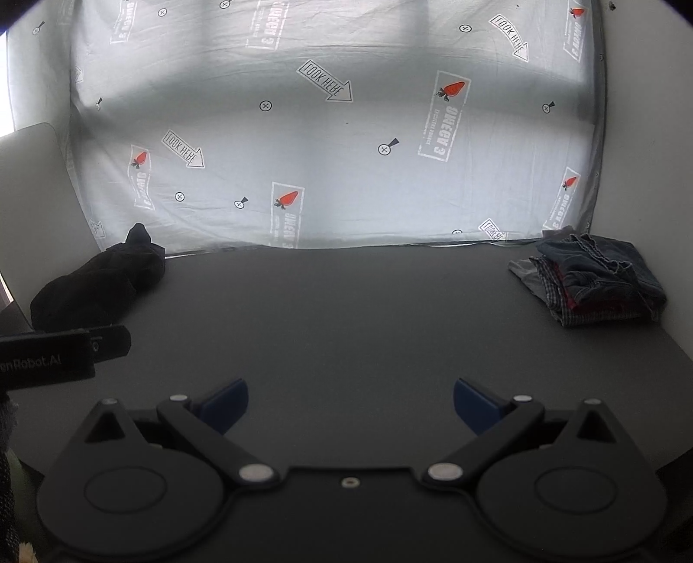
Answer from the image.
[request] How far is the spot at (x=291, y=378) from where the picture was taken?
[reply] around 48.9 cm
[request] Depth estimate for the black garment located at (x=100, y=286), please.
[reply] around 56.5 cm
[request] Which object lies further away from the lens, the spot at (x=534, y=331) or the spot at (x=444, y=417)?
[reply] the spot at (x=534, y=331)
